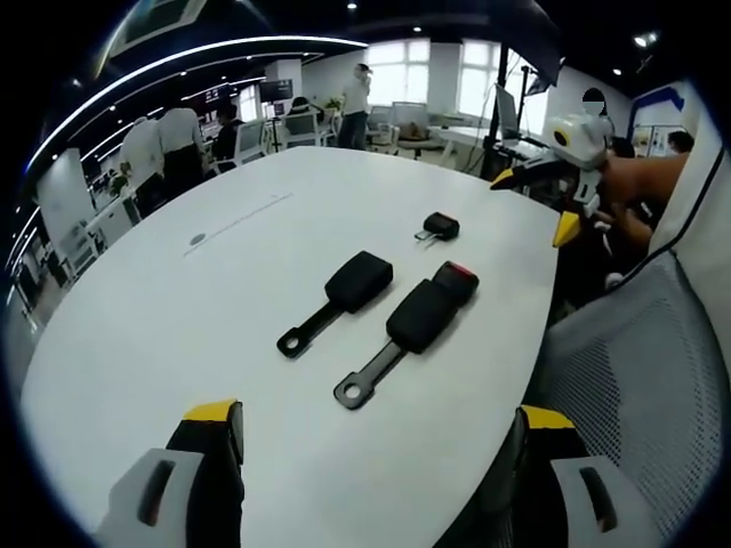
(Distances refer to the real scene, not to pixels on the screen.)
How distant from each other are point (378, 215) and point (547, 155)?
31.3 centimetres

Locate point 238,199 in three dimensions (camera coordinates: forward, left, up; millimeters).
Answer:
(504, 342, 228)

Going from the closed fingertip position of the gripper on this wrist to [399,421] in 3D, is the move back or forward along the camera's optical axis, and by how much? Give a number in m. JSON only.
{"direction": "forward", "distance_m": 0.062}

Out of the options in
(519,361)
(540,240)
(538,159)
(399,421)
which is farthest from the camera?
(540,240)

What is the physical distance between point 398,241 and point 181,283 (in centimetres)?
35.4

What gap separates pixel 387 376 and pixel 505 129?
1.003m

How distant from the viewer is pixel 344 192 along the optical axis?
1.612ft

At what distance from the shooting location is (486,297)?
281mm

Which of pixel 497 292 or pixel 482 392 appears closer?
pixel 482 392

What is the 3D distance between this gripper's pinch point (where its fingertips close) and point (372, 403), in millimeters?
83

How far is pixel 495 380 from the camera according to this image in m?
0.203

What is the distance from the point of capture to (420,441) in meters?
0.165

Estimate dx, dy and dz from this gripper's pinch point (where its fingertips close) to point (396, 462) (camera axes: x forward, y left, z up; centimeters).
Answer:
(3.6, -1.4, -7.5)

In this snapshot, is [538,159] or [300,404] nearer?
[300,404]

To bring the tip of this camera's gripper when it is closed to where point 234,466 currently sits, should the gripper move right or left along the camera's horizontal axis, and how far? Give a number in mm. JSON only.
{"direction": "left", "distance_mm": 57}

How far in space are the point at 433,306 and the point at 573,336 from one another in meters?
0.171

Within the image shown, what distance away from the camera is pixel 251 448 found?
14.9 centimetres

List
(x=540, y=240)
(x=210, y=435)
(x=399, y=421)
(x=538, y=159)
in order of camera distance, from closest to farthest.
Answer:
(x=210, y=435), (x=399, y=421), (x=538, y=159), (x=540, y=240)

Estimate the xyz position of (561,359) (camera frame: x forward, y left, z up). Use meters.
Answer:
(0.195, -0.202, -0.075)

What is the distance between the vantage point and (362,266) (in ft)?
0.906

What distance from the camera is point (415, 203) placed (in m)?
0.457

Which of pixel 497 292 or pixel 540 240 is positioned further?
pixel 540 240

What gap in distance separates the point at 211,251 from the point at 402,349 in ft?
1.172

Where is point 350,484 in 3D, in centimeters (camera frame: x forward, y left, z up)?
(13.7, 1.8, -14.6)

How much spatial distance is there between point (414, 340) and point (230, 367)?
188 millimetres

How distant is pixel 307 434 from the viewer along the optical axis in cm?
16.5

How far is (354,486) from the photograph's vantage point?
0.135 meters
